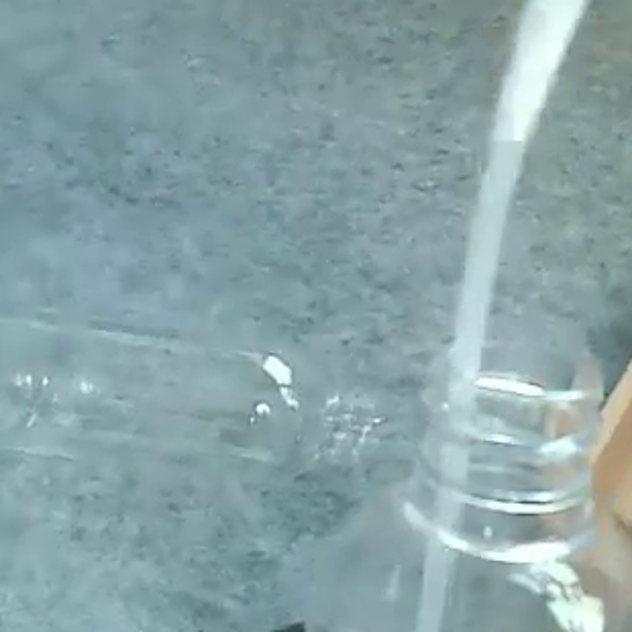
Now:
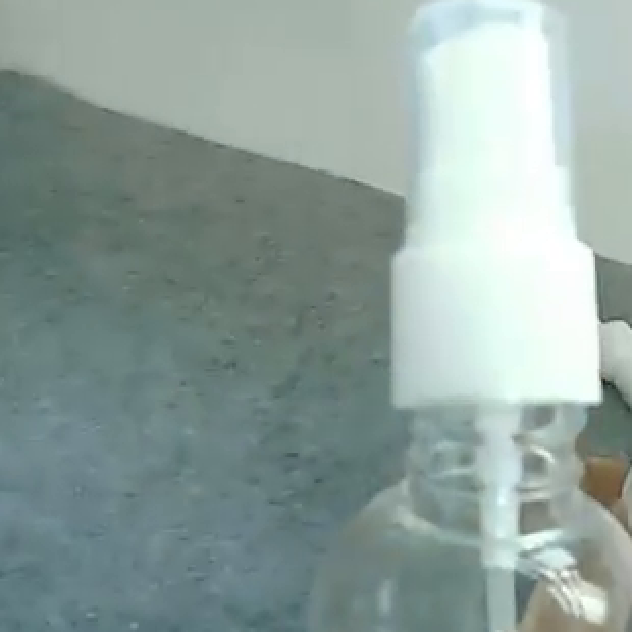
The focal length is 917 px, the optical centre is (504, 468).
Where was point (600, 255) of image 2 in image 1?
out of view
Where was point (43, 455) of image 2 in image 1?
[188, 107]
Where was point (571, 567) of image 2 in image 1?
moved
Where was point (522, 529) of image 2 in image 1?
moved
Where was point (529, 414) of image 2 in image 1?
moved
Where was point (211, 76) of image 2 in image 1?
out of view
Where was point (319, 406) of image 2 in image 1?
[471, 113]
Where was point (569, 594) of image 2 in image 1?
moved
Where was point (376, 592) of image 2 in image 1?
moved
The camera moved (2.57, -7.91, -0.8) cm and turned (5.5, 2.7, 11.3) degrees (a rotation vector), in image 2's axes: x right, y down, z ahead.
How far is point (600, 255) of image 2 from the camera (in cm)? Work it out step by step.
Same point in image 1: out of view, so can't triangulate
Depth by eye: about 48.8 cm
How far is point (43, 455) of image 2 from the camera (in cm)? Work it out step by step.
Same point in image 1: (188, 107)
Lens distortion: small
Without the rotation = (188, 107) rotated by (-5.5, -2.7, -11.3) degrees = (93, 270)
Shift in y = 270 - 455 = -185 px
Pixels from centre = 270 - 468 = -198 px
Depth = (focal length * move down - pixels from centre * move ahead) / shift = (917 * (-7.91) - (-198) * (-0.8)) / (-185) = (-7253.47 - 158.4) / (-185) = -7411.87 / (-185) = 40.1 cm
